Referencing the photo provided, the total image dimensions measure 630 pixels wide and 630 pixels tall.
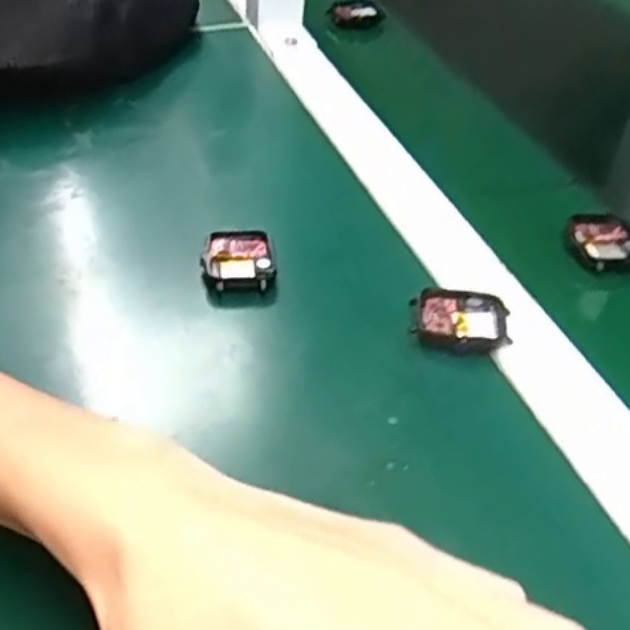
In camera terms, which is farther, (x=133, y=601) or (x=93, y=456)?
(x=93, y=456)

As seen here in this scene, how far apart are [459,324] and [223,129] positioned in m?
0.237

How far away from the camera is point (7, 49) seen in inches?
20.52

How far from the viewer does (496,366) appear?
1.275 ft

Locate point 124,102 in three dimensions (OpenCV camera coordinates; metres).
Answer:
(-0.138, -0.153, 0.583)

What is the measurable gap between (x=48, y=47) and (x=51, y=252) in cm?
16.2

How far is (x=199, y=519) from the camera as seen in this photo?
0.243 metres

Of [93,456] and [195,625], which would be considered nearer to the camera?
[195,625]

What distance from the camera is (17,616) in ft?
0.910

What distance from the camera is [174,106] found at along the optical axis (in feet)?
1.862

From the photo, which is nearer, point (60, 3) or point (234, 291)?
point (234, 291)

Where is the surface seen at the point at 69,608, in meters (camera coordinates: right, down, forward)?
(-0.087, 0.103, 0.276)

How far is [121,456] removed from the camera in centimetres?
26.6

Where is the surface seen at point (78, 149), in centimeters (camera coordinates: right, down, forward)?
(-15.5, -10.8, 52.5)

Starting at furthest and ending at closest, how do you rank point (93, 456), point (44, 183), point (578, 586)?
1. point (44, 183)
2. point (578, 586)
3. point (93, 456)

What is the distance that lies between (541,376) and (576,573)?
0.093m

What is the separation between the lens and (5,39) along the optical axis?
521 mm

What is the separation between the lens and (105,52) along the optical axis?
22.48 inches

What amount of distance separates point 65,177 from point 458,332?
26.7 cm

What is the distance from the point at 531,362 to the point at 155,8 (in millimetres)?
402

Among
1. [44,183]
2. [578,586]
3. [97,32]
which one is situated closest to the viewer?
[578,586]

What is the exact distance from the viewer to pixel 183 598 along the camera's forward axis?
0.720ft

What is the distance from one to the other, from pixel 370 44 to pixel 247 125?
0.212 metres
